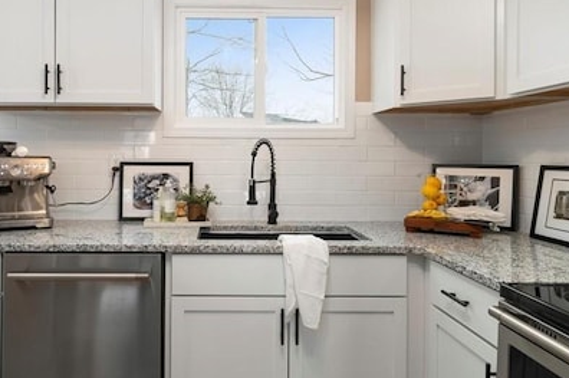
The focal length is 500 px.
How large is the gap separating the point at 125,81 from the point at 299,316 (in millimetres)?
1272

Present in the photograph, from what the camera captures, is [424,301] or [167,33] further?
[167,33]

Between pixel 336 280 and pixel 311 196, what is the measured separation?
0.75 metres

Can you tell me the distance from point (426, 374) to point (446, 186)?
3.13 ft

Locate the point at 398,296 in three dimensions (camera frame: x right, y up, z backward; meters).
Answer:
(0.43, -0.42, -2.04)

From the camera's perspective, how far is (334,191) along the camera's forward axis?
270 centimetres

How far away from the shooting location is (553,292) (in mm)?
1365

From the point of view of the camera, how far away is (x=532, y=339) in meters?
1.25

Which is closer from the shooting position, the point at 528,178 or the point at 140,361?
the point at 140,361

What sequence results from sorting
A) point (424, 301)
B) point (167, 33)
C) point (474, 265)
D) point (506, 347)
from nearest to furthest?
point (506, 347)
point (474, 265)
point (424, 301)
point (167, 33)

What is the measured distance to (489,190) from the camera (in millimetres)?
2481

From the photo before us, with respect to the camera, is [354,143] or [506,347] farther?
[354,143]

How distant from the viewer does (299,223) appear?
262 cm

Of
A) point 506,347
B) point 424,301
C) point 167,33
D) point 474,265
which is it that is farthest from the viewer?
point 167,33

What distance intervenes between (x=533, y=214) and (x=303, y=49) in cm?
135

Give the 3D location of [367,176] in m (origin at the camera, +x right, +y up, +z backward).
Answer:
(0.43, 0.07, -2.72)

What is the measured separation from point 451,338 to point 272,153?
3.92 ft

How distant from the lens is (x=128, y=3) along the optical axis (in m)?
2.14

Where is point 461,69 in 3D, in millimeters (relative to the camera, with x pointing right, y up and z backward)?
(728, 501, -2153)

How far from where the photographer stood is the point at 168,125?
8.37 feet

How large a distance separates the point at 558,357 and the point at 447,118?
1.76m

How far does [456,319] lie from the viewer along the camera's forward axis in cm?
179

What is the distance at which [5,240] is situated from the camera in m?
1.89
